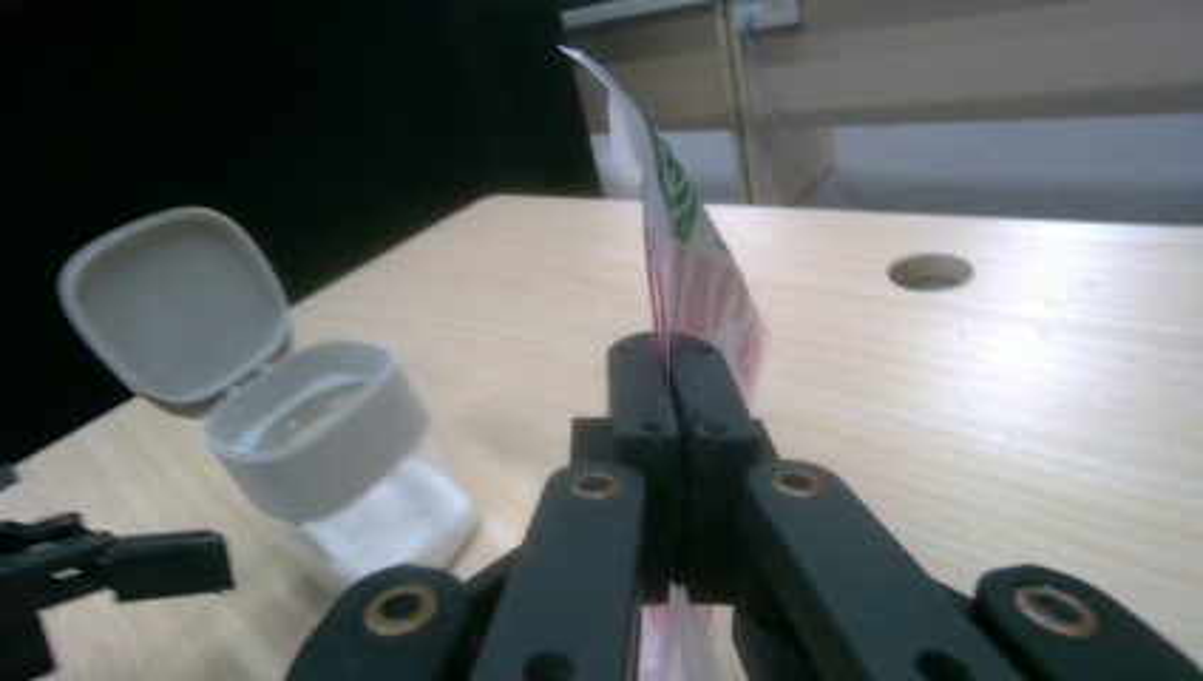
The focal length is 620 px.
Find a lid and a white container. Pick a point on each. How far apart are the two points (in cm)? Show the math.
Lid: pixel (174, 302), depth ≈ 25.9 cm
White container: pixel (319, 432), depth ≈ 22.9 cm
Difference in the image plane ≈ 9.1 cm
Depth difference = 25.9 − 22.9 = 3.0 cm
Straight-line distance = √(difference in the image plane² + depth difference²) = √(9.1² + 3.0²) = 9.6 cm
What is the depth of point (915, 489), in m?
0.27
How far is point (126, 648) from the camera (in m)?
0.31
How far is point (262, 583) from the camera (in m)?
0.32
